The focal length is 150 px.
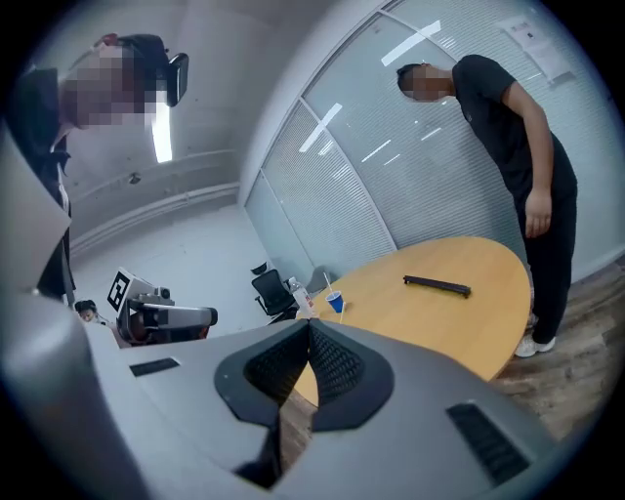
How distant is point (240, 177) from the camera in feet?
7.978

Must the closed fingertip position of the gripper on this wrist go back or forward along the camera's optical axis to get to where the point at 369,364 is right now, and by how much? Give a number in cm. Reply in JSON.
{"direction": "back", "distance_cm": 5.0}

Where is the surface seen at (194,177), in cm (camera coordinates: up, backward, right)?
(139.5, -231.7, -237.2)

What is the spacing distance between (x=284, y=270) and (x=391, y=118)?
2546 mm

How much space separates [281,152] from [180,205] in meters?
2.005

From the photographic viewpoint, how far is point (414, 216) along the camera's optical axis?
93.1cm

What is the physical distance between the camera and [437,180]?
0.733 metres

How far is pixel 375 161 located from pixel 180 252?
10.512 ft

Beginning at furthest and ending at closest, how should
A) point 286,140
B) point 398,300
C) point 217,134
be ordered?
point 217,134
point 286,140
point 398,300

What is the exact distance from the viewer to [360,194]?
45.84 inches

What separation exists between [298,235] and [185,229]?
7.383 ft

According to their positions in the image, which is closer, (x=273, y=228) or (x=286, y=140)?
(x=286, y=140)

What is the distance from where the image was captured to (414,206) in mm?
904

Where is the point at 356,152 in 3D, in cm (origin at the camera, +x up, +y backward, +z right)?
(74.4, -102.5, 34.3)

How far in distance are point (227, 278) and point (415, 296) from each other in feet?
9.384

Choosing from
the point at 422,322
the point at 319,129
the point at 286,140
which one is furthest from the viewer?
the point at 286,140

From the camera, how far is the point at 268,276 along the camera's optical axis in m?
2.691

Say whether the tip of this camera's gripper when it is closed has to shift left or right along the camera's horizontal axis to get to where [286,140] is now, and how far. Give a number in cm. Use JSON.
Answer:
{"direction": "left", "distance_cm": 29.6}

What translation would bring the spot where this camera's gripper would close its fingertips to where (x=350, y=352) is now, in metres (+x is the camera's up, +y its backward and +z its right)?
(-0.001, 0.041, 0.026)

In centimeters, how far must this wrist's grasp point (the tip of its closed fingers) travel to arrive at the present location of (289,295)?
264.8

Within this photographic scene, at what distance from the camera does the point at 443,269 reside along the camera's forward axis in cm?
46.0

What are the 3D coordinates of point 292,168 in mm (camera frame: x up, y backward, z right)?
(897, -1560, -239)

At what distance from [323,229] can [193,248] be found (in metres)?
2.427

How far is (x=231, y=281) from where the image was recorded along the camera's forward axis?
2510 mm

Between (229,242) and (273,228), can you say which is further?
(229,242)

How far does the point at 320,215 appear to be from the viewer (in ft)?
5.112

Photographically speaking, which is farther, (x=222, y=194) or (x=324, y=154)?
(x=222, y=194)
